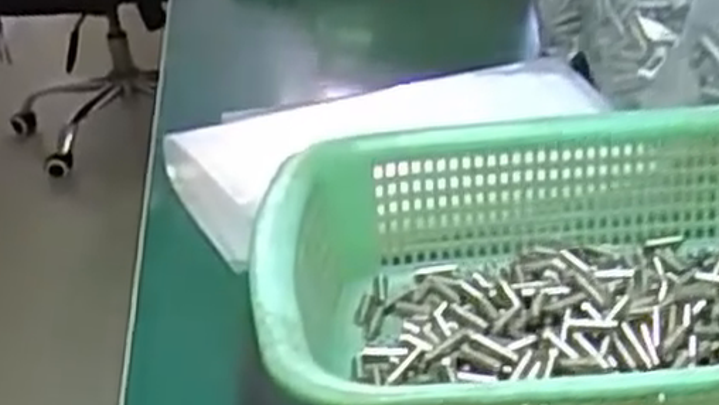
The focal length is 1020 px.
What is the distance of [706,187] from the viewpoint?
1.634 feet

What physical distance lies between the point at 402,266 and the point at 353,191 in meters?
0.047

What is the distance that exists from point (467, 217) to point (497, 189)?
0.067ft

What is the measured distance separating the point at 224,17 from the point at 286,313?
833mm

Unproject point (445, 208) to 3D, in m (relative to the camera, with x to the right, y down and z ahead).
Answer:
(0.043, 0.003, 0.501)

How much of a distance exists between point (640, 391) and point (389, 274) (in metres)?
0.216

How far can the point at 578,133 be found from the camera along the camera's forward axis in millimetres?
496

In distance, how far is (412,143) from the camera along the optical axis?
1.633 feet

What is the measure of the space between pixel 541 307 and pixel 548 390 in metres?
0.129

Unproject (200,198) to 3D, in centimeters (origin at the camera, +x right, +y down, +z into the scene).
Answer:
(-9.2, -0.1, 60.6)

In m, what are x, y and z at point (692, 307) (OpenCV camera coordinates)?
(0.144, 0.045, 0.429)

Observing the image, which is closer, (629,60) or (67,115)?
(629,60)

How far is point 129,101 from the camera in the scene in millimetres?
2712

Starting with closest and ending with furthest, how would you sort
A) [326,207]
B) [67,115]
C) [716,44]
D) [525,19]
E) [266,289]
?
[266,289] → [326,207] → [716,44] → [525,19] → [67,115]

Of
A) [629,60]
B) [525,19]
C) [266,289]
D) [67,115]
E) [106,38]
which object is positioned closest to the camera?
[266,289]

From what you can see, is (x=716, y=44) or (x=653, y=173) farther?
(x=716, y=44)

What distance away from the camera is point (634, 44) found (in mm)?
674

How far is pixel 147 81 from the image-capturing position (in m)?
2.706

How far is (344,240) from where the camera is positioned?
1.607 feet

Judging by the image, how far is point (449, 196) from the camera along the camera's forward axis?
19.69 inches

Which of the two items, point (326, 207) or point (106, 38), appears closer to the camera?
point (326, 207)

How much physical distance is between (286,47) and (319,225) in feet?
2.273

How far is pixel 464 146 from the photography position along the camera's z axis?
1.636 feet
